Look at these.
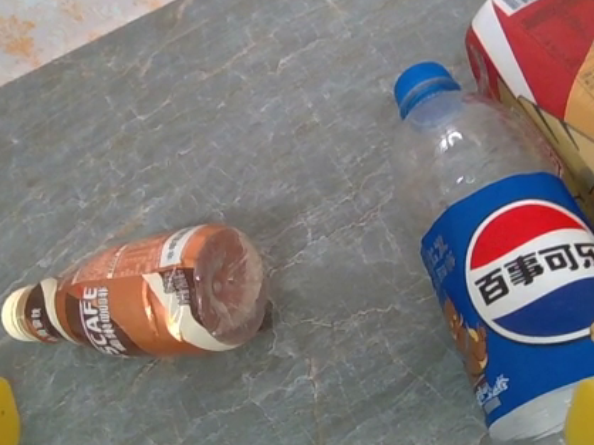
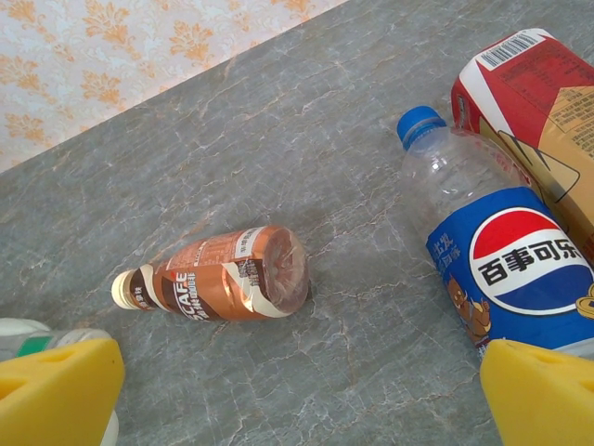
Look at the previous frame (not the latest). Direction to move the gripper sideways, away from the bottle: left.
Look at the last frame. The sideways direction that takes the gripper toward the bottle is right.
